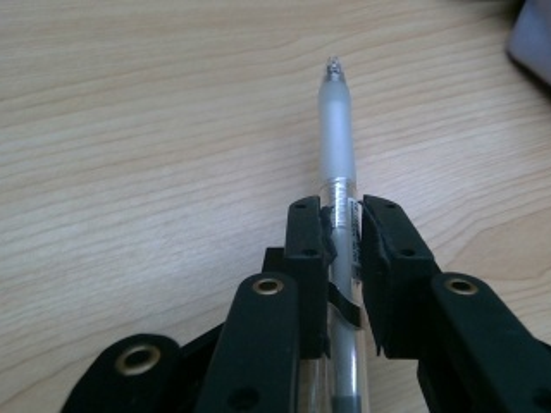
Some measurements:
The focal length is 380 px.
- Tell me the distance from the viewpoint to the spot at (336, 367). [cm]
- 8.6 centimetres
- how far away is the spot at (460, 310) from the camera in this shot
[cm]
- 6.3 centimetres
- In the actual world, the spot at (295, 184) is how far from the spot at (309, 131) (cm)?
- 2.7 centimetres
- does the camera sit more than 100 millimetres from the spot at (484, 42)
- Yep
